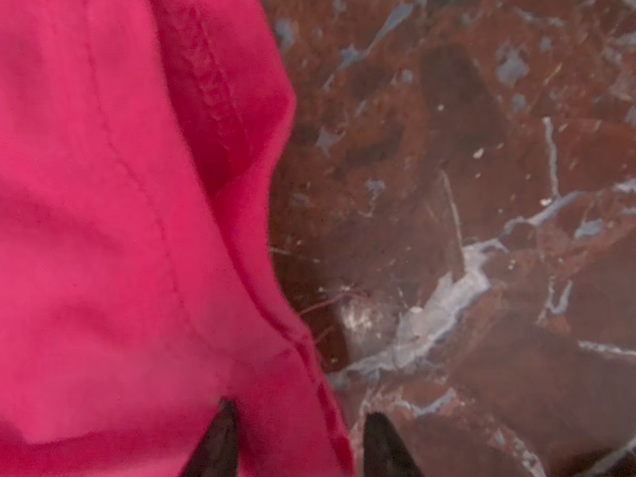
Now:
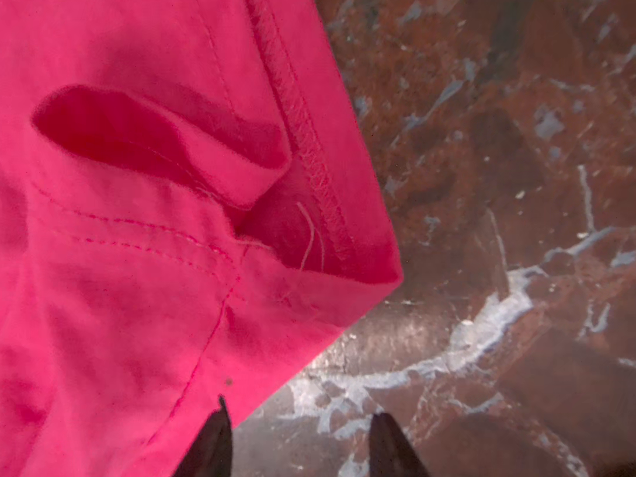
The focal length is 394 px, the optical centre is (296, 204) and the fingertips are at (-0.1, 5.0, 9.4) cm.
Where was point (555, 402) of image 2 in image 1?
[511, 395]
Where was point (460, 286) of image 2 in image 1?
[409, 266]
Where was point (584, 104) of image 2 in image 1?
[552, 42]
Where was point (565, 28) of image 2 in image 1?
out of view
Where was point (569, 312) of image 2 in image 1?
[529, 292]
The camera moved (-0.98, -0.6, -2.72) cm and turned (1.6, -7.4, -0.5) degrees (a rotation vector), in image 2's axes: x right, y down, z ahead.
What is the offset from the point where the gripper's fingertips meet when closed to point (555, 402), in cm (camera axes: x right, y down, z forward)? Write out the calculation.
Match in image 1: (511, 395)
Lens distortion: small
Without the rotation = (511, 395) rotated by (-1.6, 7.4, 0.5) degrees = (585, 428)
Disparity in x = 585 - 555 = 30 px
Pixels from centre = 585 - 296 = 289 px
Depth = (focal length * move right - pixels from centre * move ahead) / disparity = (394 * (-0.98) - 289 * (-2.72)) / 30 = (-386.12 - (-786.08)) / 30 = 399.96 / 30 = 13.3 cm
Right of the camera: about 8.8 cm
Down from the camera: about 6.3 cm
Offset = (right, down, depth) - fingertips = (8.8, 6.3, 13.3) - (-0.1, 5.0, 9.4) = (8.9, 1.3, 3.9) cm
Would closing now pinch that exact spot? no
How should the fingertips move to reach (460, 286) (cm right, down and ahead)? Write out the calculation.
Match in image 1: (409, 266)
Lens distortion: small
Without the rotation = (409, 266) rotated by (-1.6, 7.4, 0.5) degrees = (467, 282)
Disparity in x = 467 - 460 = 7 px, too small to triangulate
Estimated depth: about 12.4 cm
Right of the camera: about 5.2 cm
Down from the camera: about 2.4 cm
Offset = (right, down, depth) - fingertips = (5.2, 2.4, 12.4) - (-0.1, 5.0, 9.4) = (5.3, -2.6, 3.0) cm
Would closing now pinch that exact spot? no
